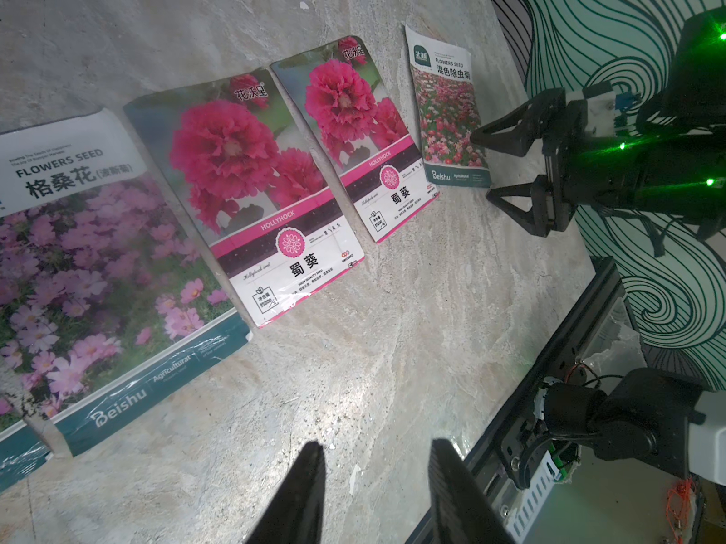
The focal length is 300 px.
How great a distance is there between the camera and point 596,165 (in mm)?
265

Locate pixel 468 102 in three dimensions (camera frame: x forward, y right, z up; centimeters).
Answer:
(38.9, 13.6, 20.5)

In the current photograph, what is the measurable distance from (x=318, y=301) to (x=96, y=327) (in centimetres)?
14.5

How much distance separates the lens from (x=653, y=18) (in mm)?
379

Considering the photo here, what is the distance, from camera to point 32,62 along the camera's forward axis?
20.2cm

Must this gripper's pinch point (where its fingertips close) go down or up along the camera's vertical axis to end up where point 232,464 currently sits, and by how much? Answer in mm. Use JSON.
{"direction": "down", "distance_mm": 79}

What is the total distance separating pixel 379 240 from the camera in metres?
0.301

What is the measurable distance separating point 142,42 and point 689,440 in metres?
0.532

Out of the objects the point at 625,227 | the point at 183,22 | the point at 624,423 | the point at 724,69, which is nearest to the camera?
the point at 724,69

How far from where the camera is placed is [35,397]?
182 mm

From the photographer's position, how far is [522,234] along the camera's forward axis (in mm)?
414

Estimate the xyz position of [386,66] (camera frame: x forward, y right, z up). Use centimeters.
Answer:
(33.5, 2.6, 21.1)

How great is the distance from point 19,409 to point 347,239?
0.231 meters

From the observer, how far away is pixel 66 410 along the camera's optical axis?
7.31 inches

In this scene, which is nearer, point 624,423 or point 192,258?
point 192,258

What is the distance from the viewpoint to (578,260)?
1.563 feet

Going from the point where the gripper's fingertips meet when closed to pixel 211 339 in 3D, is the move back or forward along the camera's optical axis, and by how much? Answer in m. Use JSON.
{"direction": "forward", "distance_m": 0.128}

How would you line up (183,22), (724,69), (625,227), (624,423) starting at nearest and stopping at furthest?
(724,69)
(183,22)
(624,423)
(625,227)

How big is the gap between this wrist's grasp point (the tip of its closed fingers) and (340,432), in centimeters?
18.6

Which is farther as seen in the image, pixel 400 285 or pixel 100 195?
pixel 400 285

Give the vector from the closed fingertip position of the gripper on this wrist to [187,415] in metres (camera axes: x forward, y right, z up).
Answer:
(0.120, -0.125, -0.041)

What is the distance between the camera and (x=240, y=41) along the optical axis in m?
0.262

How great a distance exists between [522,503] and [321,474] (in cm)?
39.8

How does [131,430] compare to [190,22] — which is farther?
[190,22]

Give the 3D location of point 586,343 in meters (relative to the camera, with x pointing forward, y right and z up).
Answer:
(0.445, 0.340, -0.102)

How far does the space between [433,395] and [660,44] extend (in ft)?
1.695

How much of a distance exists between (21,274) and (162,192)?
0.282 ft
